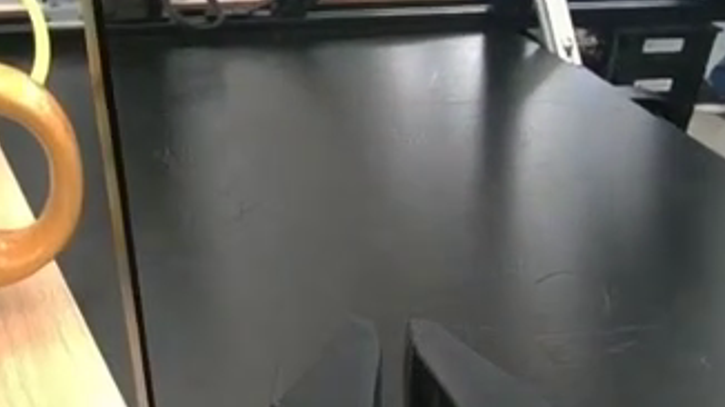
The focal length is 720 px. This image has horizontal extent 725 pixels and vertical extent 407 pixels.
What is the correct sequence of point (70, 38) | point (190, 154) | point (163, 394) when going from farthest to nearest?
point (70, 38), point (190, 154), point (163, 394)

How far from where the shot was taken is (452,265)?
1.129 ft

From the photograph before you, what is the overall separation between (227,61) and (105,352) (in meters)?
0.353

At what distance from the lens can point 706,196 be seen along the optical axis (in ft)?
1.365

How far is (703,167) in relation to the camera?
44.8 cm

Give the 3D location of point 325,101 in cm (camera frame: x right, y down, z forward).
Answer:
(-2.7, -7.3, 52.0)

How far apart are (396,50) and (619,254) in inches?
12.96

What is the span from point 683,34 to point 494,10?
8.34 inches

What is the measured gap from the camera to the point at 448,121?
1.631 feet

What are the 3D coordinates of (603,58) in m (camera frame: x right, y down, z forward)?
(0.245, -0.147, 0.752)

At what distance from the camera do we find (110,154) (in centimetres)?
15.0

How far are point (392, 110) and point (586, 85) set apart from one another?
6.54 inches

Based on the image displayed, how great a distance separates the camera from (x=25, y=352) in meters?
0.218

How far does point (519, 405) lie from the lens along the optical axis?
7.5 cm

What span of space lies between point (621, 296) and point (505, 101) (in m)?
0.237

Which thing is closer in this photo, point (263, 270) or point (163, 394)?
point (163, 394)

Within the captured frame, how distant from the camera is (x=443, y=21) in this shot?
695 mm

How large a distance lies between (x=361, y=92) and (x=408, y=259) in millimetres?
219

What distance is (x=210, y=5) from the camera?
663 millimetres

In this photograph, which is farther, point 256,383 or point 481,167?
point 481,167

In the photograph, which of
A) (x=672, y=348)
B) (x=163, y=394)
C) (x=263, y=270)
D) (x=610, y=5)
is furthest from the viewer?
(x=610, y=5)

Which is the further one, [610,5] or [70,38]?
[610,5]

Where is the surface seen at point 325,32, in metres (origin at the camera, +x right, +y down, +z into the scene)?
(-0.035, -0.157, 0.667)
